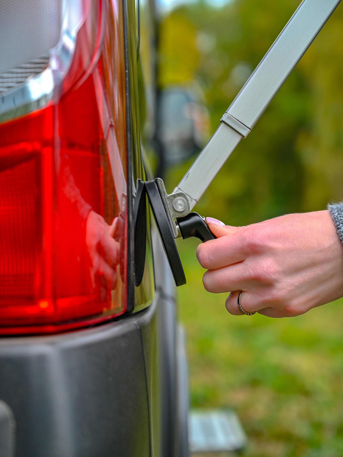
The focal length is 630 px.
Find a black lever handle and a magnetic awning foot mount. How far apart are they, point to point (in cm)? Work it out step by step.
Black lever handle: pixel (195, 227), depth ≈ 60.2 cm
Magnetic awning foot mount: pixel (168, 224), depth ≈ 57.4 cm
Gap in the image plane ≈ 2.6 cm
Depth gap = 60.2 - 57.4 = 2.8 cm
Total distance = sqrt(gap in the image plane^2 + depth gap^2) = sqrt(2.6^2 + 2.8^2) = 3.8 cm
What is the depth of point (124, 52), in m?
0.531
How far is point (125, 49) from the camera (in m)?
0.532
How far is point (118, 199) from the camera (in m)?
0.526
